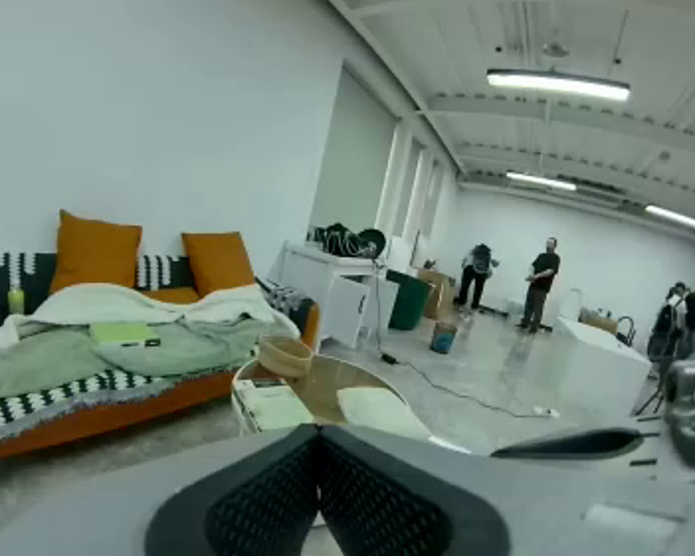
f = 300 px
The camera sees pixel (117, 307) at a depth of one hundred centimetres.
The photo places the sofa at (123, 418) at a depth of eighty-one centimetres.
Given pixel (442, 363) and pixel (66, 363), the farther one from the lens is pixel (442, 363).
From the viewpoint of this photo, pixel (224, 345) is one hundred seventeen centimetres away.
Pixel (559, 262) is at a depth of four hundred fifty-eight centimetres.
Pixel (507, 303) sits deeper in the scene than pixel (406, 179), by one hundred nineteen centimetres.
